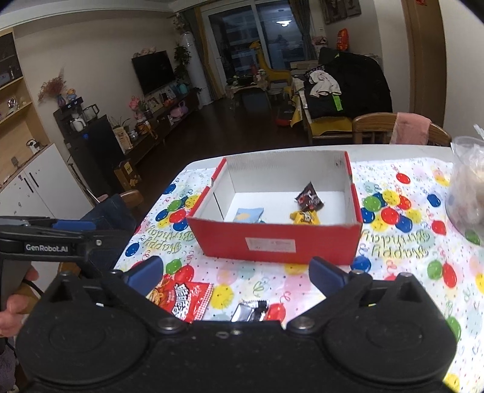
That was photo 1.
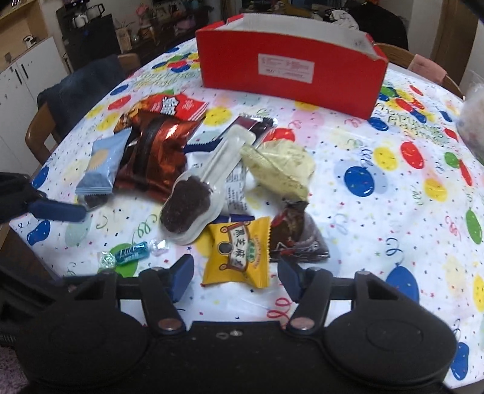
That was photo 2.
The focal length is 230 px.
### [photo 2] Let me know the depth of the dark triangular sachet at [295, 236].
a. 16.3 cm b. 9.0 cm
a

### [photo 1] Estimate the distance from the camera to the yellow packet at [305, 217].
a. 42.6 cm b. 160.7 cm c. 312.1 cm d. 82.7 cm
a

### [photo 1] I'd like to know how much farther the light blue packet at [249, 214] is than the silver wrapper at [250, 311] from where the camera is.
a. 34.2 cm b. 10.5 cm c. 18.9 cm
c

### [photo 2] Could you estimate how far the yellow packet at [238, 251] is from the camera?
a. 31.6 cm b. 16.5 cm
b

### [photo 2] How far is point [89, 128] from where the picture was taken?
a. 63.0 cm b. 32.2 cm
b

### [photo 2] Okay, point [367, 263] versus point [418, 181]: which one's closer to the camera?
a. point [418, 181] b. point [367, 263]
b

